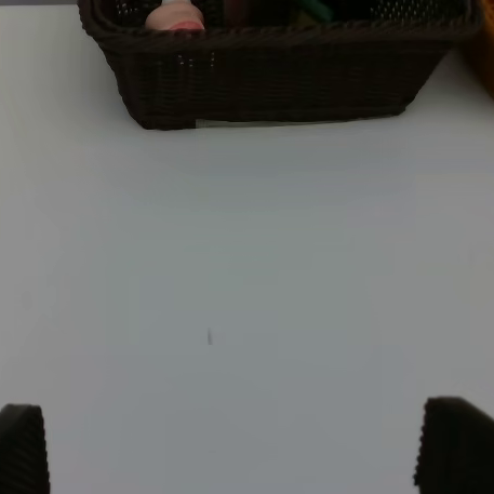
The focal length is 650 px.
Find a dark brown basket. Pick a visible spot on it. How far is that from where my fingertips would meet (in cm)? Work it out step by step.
Where the fingertips would meet: at (232, 421), depth ≈ 12.4 cm
Dark brown basket: at (351, 69), depth ≈ 51.0 cm
Forward = object depth - fingertip depth = 51.0 - 12.4 = 38.6 cm
Right of the fingertips ≈ 10.2 cm
Down from the fingertips ≈ -17.9 cm
Total distance = √(forward² + right² + down²) = √(38.6² + 10.2² + (-17.9)²) = 43.8 cm
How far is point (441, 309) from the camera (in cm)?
47.0
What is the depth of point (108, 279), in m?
0.466
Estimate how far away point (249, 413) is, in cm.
41.0
